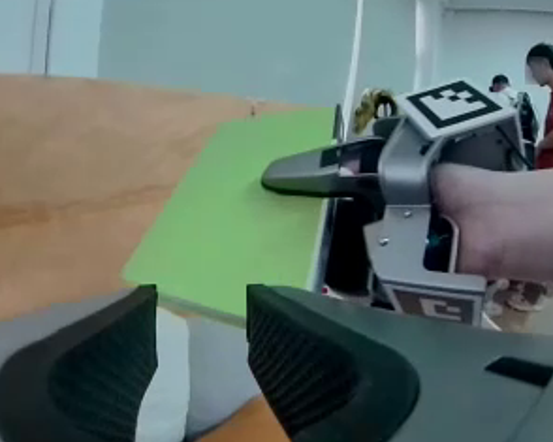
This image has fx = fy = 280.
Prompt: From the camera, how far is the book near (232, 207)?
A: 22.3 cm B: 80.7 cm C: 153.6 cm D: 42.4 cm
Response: A: 22.3 cm

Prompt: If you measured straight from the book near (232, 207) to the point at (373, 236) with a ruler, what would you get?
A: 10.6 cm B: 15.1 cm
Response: A: 10.6 cm

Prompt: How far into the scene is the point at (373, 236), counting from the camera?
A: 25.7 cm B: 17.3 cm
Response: B: 17.3 cm

